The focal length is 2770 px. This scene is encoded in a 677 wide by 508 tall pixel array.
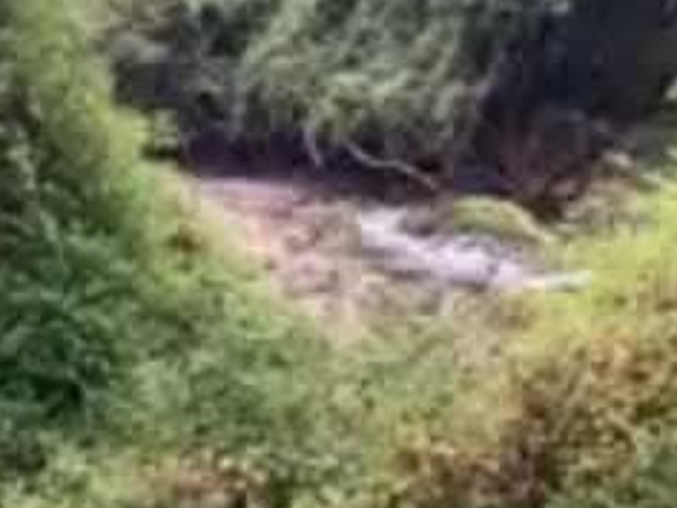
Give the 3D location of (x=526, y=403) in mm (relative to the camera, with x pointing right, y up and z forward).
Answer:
(897, -712, 13187)

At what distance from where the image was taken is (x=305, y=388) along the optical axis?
16.7 m

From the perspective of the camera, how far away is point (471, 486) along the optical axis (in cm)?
1340

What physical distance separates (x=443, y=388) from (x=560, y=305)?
1.64 m

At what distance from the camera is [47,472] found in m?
15.7

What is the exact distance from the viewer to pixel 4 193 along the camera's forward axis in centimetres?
1696

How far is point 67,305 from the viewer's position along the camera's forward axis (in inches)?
660

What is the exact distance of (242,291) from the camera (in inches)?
694

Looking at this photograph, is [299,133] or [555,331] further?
[299,133]

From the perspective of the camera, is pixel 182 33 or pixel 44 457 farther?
pixel 182 33

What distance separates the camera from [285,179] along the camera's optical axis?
3500 cm

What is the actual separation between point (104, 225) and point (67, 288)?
1.86 ft

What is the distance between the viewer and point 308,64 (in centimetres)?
3289

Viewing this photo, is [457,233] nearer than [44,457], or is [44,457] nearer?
[44,457]

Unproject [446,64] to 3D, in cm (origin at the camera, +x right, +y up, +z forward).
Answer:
(122, 214, 3134)

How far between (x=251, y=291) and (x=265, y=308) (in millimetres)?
166

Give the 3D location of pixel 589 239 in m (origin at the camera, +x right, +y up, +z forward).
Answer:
(1.29, 0.07, 14.25)

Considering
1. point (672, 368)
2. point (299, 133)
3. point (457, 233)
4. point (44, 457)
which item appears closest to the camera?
point (672, 368)

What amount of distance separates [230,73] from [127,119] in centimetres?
1784

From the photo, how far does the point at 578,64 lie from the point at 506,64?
1263 millimetres

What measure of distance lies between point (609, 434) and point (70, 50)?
6123mm

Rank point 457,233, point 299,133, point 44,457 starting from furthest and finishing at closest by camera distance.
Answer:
1. point 299,133
2. point 457,233
3. point 44,457

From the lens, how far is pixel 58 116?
1726 cm
